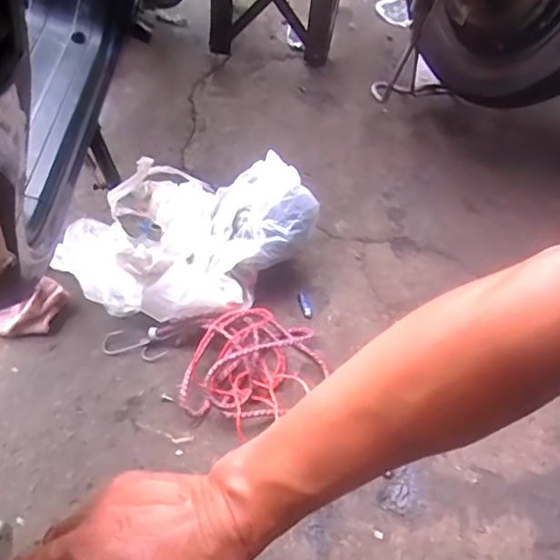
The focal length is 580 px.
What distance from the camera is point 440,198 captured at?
809mm

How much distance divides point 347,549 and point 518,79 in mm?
598

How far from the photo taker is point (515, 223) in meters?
0.77

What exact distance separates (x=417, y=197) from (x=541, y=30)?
253 millimetres

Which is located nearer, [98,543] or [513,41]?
[98,543]

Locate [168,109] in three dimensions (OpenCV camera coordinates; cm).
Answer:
(-19.2, -29.3, 98.9)

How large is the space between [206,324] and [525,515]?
0.38m

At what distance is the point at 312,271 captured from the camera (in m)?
0.75

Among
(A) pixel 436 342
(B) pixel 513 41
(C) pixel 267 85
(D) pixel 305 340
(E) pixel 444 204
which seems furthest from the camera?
(C) pixel 267 85

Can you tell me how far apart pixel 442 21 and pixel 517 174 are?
239mm

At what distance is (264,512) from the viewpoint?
31.0cm

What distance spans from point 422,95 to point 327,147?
7.52 inches

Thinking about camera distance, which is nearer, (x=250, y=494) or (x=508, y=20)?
(x=250, y=494)

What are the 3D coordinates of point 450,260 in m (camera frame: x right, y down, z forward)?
(0.224, -0.026, 0.754)

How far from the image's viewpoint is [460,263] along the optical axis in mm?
747

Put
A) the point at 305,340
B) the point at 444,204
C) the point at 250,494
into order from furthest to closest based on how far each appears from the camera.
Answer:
the point at 444,204, the point at 305,340, the point at 250,494

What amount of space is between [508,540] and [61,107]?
58.7 cm

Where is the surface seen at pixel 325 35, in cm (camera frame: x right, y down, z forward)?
(8.8, -46.9, 110.2)

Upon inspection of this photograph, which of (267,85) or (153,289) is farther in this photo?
(267,85)

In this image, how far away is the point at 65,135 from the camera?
0.53 meters

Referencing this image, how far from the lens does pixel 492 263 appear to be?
74.9 centimetres

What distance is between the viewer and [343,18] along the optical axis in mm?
1130

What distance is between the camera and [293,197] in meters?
0.68
